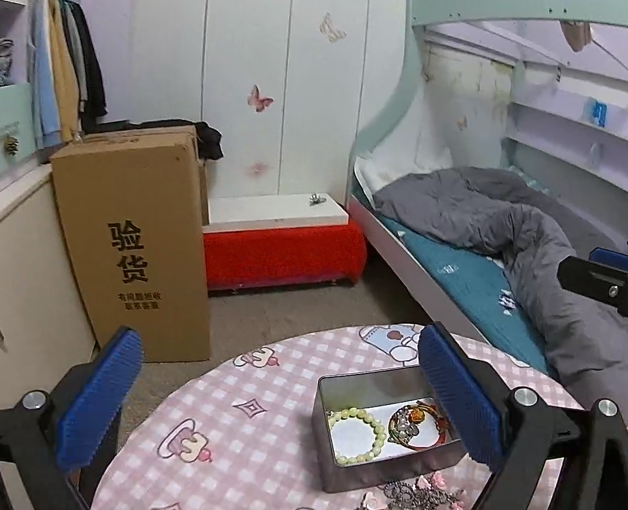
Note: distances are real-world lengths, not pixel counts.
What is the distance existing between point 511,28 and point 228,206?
6.826 ft

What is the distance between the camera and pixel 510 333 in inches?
33.82

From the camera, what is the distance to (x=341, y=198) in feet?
6.102

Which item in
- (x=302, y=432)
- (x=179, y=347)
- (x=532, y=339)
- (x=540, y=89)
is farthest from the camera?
(x=540, y=89)

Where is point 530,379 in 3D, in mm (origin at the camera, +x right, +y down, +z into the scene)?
(293, 170, 370)

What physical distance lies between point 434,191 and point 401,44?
80.0 centimetres

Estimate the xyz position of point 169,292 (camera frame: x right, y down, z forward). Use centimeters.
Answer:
(-47.5, 12.9, 106.0)

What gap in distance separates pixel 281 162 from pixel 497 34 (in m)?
1.290

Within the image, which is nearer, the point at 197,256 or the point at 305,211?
the point at 197,256

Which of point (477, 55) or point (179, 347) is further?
point (477, 55)

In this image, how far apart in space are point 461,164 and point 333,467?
2.083m

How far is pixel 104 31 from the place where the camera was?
1.021m

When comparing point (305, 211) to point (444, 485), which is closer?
point (444, 485)

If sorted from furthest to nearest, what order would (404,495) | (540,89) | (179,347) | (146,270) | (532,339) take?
1. (540,89)
2. (179,347)
3. (146,270)
4. (532,339)
5. (404,495)

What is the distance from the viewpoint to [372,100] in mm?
1626

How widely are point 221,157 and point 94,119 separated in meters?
0.597

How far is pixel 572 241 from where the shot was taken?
3.568ft

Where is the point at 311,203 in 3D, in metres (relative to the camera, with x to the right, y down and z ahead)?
(-0.010, -0.250, 1.661)

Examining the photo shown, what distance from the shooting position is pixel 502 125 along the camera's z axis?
6.254 ft

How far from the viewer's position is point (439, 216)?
1.353 m

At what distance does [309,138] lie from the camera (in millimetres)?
1646

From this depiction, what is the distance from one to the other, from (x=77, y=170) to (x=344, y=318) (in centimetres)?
122.6

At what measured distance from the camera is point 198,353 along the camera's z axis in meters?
1.230
